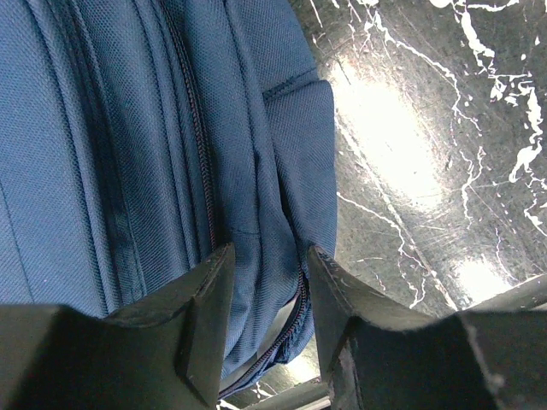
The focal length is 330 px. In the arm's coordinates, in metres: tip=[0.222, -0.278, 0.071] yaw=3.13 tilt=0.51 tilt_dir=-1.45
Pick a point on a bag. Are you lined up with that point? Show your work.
Bag: at (167, 124)
Going straight down, the gripper lands at: (270, 251)
Gap right in the picture ≈ -0.034 m
Gap up in the picture ≈ 0.058 m
Picture right, in the arm's axes = (cos(yaw), sin(yaw)) = (cos(3.13), sin(3.13)) = (-1.000, 0.012)
Picture up, in the arm's axes = (-sin(yaw), cos(yaw)) = (-0.012, -1.000)
Move = gap right × picture right + gap up × picture up = -0.034 × (-1.000, 0.012) + 0.058 × (-0.012, -1.000) = (0.033, -0.058) m
Goal = tip + move = (0.222, -0.278) + (0.033, -0.058) = (0.255, -0.336) m
Length of the move = √(0.033² + (-0.058)²) = 0.067 m
Lined up (within 0.02 m)? 0.067 ≥ 0.02, so no
